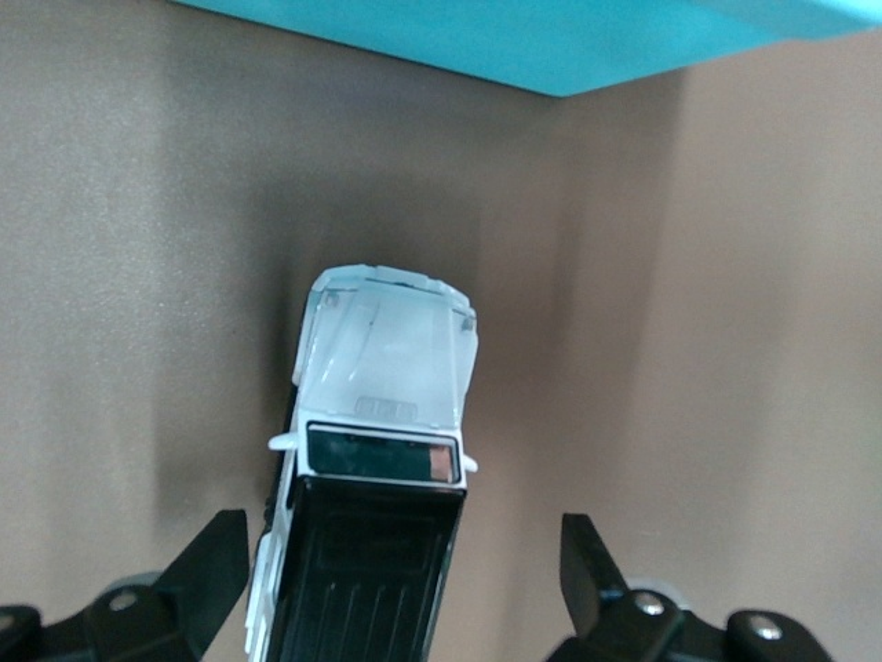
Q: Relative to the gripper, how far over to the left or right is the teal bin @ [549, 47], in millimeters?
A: 36 mm right, roughly.
